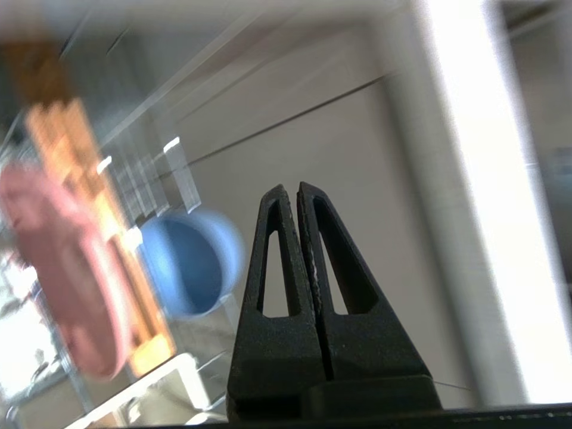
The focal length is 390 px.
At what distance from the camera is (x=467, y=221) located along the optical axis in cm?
34.3

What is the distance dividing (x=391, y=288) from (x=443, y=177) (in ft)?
0.51

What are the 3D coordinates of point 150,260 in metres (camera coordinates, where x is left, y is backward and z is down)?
(0.159, -0.447, 0.053)

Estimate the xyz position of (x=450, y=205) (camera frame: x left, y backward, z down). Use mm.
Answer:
(-145, -348, -8)

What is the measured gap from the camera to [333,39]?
0.40m

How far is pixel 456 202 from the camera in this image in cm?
34.4

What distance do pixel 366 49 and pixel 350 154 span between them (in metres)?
0.11

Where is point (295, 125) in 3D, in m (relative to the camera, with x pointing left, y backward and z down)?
(-0.011, -0.474, -0.109)

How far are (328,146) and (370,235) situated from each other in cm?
11.1

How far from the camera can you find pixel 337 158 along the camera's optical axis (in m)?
0.44

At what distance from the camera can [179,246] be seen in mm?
458

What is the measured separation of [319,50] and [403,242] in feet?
0.73

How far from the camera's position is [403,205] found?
1.328ft

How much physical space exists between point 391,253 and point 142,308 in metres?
0.28

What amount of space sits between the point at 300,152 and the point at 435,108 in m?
0.19

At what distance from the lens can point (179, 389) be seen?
0.44 m

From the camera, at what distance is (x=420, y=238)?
1.319 feet

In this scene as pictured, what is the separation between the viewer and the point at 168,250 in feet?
1.51
